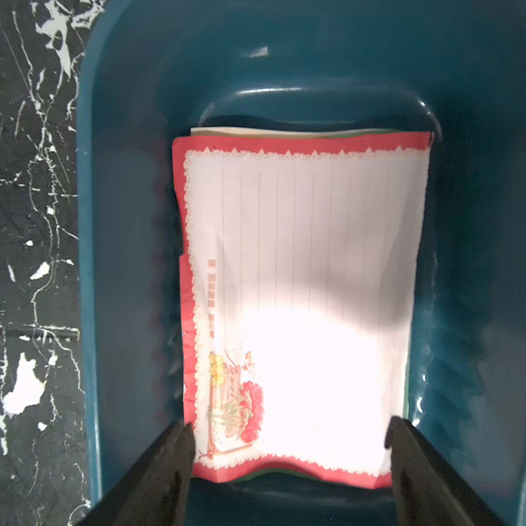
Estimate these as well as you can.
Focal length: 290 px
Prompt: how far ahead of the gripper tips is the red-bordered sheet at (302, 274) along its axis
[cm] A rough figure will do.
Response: 7 cm

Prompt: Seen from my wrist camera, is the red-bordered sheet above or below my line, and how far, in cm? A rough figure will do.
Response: 2 cm up

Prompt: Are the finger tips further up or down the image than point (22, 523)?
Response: up

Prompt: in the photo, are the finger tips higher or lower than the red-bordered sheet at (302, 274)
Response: lower

